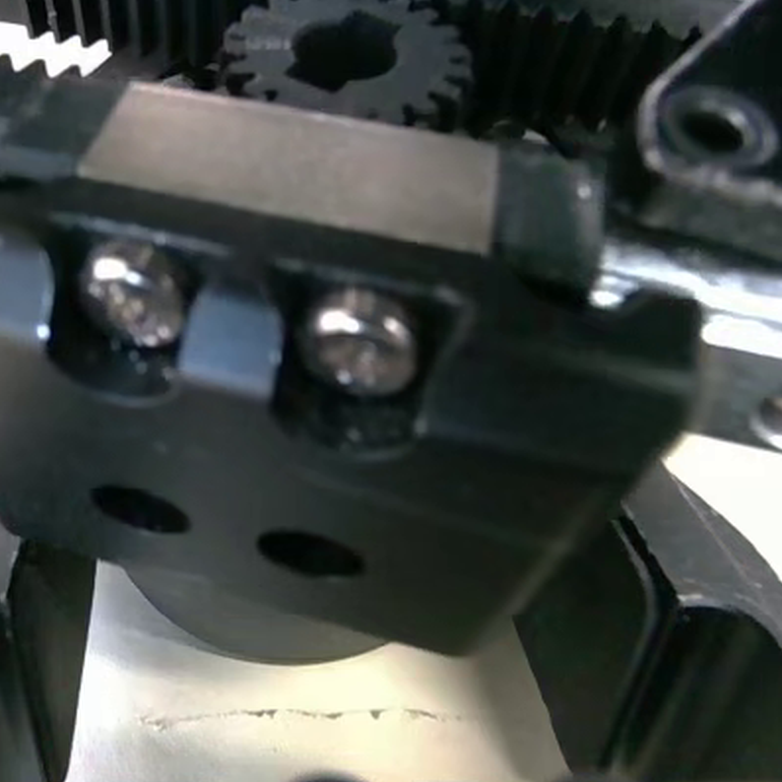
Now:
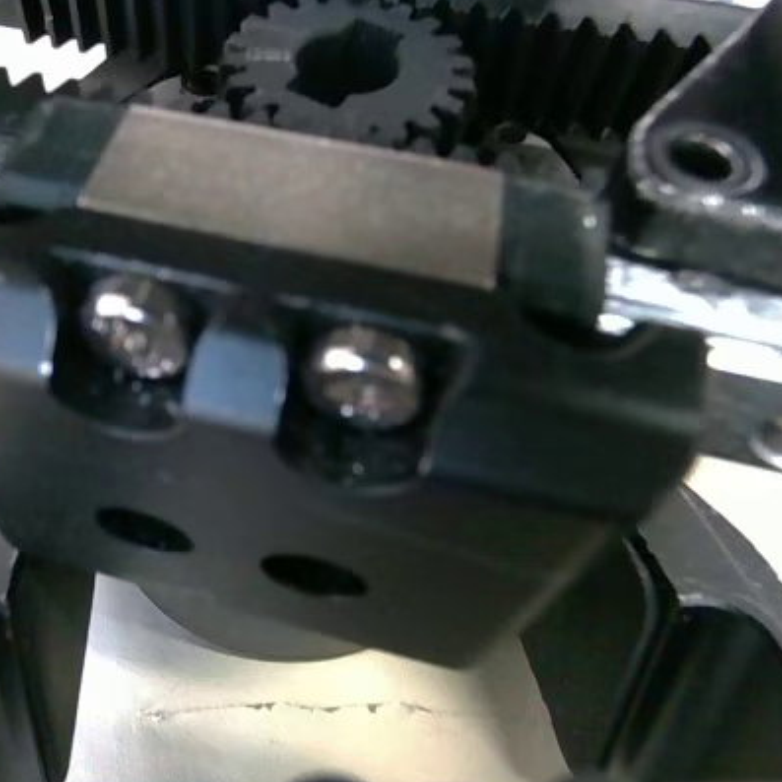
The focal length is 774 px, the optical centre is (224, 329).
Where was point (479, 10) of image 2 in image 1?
[476, 2]
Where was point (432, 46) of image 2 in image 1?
[429, 35]
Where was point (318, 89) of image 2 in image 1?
[316, 76]
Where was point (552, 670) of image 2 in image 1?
on the gripper
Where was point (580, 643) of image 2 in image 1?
on the gripper
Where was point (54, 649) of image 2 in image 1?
on the gripper
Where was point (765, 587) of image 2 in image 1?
on the gripper
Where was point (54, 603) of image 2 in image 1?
on the gripper
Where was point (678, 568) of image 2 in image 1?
on the gripper
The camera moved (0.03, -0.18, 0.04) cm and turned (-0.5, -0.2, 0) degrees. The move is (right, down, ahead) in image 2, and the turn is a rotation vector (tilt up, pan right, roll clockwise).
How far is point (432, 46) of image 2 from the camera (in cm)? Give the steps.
Match in image 1: (429, 35)
Lens distortion: small
With the camera's turn undone = (429, 35) rotated by (0.5, 0.2, 0) degrees = (433, 27)
Parallax in y = 27 - 46 = -19 px
Pixels from centre = 27 - 329 = -302 px
Depth = (focal length * move down - pixels from centre * move ahead) / parallax = (774 * (-0.18) - (-302) * 0.04) / (-19) = (-139.32 - (-12.08)) / (-19) = -127.24 / (-19) = 6.7 cm
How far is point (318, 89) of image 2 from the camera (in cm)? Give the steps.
Match in image 1: (316, 76)
Lens distortion: small
With the camera's turn undone = (316, 76) rotated by (0.5, 0.2, 0) degrees = (319, 68)
Parallax in y = 68 - 89 = -21 px
Pixels from centre = 68 - 329 = -261 px
Depth = (focal length * move down - pixels from centre * move ahead) / parallax = (774 * (-0.18) - (-261) * 0.04) / (-21) = (-139.32 - (-10.44)) / (-21) = -128.88 / (-21) = 6.1 cm
